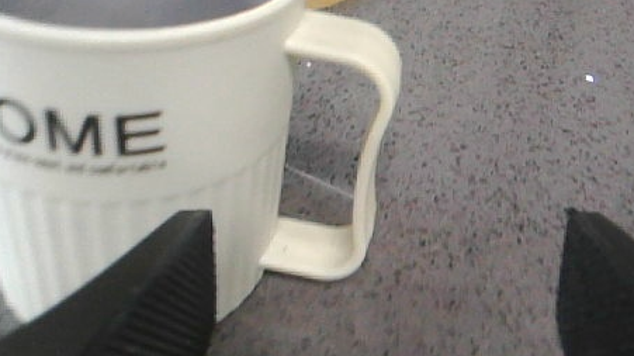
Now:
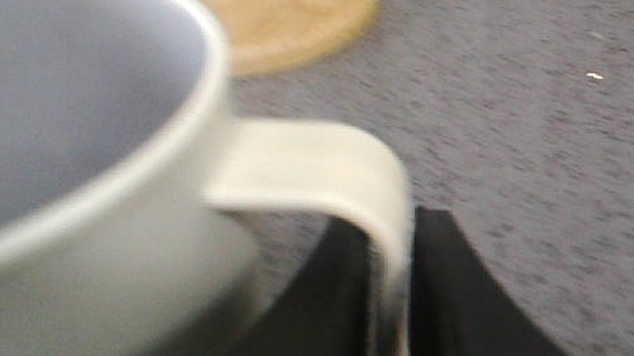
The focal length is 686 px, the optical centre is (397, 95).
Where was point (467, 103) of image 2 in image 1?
[438, 60]
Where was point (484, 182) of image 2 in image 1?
[448, 115]
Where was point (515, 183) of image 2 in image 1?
[471, 119]
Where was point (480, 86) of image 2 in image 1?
[448, 49]
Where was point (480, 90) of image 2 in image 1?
[448, 52]
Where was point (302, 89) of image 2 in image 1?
hidden
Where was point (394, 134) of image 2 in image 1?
hidden
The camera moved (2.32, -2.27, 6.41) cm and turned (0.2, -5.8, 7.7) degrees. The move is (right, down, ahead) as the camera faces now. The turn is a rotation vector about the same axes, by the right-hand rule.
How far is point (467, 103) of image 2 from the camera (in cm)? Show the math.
Same point in image 1: (438, 60)
Lens distortion: small
Corrected for the turn = (438, 60) rotated by (-0.2, 5.8, -7.7) degrees = (503, 52)
Shift in y = 52 - 103 = -51 px
Pixels from centre = 52 - 95 = -43 px
Depth = (focal length * move down - pixels from centre * move ahead) / shift = (686 * (-2.27) - (-43) * 6.41) / (-51) = (-1557.22 - (-275.63)) / (-51) = -1281.59 / (-51) = 25.1 cm
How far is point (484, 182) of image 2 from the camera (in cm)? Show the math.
Same point in image 1: (448, 115)
Lens distortion: small
Corrected for the turn = (448, 115) rotated by (-0.2, 5.8, -7.7) degrees = (521, 106)
Shift in y = 106 - 182 = -76 px
Pixels from centre = 106 - 95 = 11 px
Depth = (focal length * move down - pixels from centre * move ahead) / shift = (686 * (-2.27) - 11 * 6.41) / (-76) = (-1557.22 - 70.51) / (-76) = -1627.73 / (-76) = 21.4 cm
